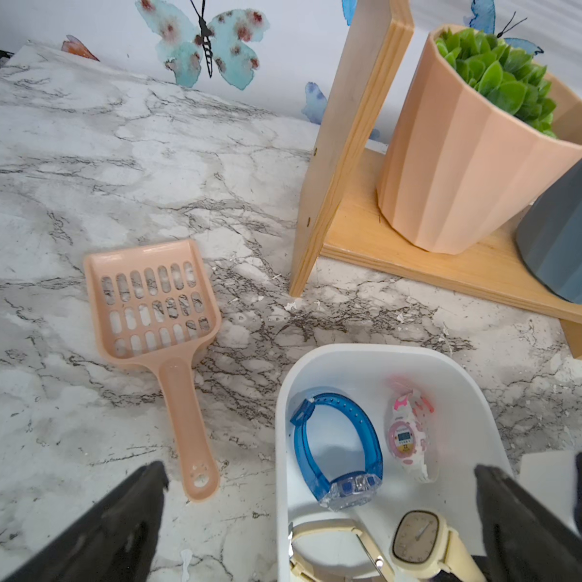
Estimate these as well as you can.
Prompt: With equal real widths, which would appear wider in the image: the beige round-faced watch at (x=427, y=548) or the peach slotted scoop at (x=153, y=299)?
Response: the beige round-faced watch

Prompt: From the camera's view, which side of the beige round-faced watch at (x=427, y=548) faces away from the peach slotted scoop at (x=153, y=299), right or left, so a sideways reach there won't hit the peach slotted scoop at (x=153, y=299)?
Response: right

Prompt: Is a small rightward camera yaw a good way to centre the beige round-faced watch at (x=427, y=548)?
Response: yes

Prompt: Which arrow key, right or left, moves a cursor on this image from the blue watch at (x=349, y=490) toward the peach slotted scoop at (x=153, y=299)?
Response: left

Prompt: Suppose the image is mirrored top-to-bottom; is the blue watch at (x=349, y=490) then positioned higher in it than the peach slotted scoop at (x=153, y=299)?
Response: yes

